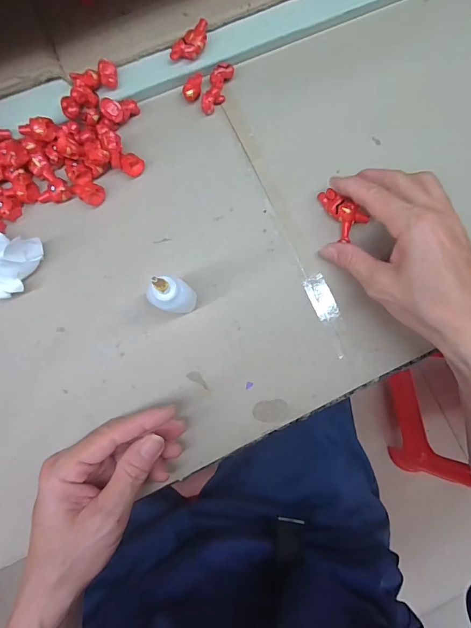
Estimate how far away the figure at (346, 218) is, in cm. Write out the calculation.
Edges: (328, 188), (366, 223)
Real size ≈ 4.1 cm
Apparent size = √((366 - 328)² + (223 - 188)²) = 52 px
Focal length ≈ 380 px
Depth = focal length · real size / apparent size = 380 · 4.1 / 52 = 30.0 cm
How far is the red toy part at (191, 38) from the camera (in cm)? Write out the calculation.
Edges: (170, 58), (207, 23)
Real size ≈ 4.1 cm
Apparent size = √((207 - 170)² + (58 - 23)²) = 51 px
Depth = focal length · real size / apparent size = 380 · 4.1 / 51 = 30.5 cm
